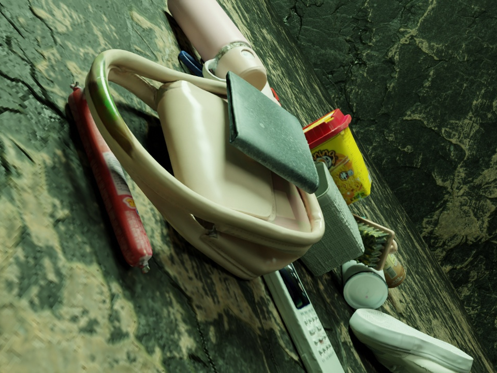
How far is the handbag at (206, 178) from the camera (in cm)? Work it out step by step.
Edges: (112, 50), (283, 267)
True size across the line of sight: about 24.1 cm
Size in the image = sqrt((283 - 112)^2 + (267 - 50)^2) = 276 px
Focal length: about 480 px
Distance from the camera = focal length * true size / size in the image = 480 * 24.1 / 276 = 41.9 cm
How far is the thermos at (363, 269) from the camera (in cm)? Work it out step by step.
Edges: (364, 218), (355, 309)
True size across the line of sight: about 15.5 cm
Size in the image = sqrt((364 - 355)^2 + (309 - 218)^2) = 91 px
Distance from the camera = focal length * true size / size in the image = 480 * 15.5 / 91 = 81.8 cm
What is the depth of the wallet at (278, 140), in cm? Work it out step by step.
Edges: (229, 71), (314, 192)
True size across the line of sight: about 14.1 cm
Size in the image = sqrt((314 - 229)^2 + (192 - 71)^2) = 148 px
Distance from the camera = focal length * true size / size in the image = 480 * 14.1 / 148 = 45.7 cm
